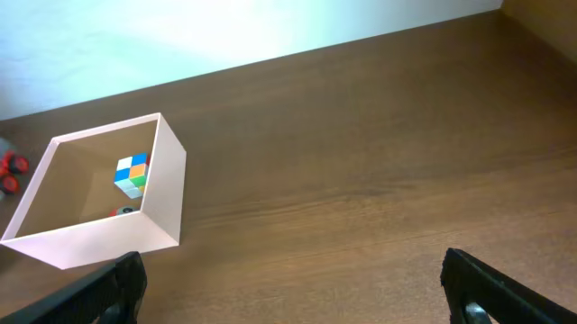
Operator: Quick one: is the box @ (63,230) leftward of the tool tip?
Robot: Yep
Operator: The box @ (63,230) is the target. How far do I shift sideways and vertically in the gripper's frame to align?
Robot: 27.5 cm to the left, then 15.5 cm down
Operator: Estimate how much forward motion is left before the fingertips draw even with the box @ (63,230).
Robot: Approximately 21.5 cm
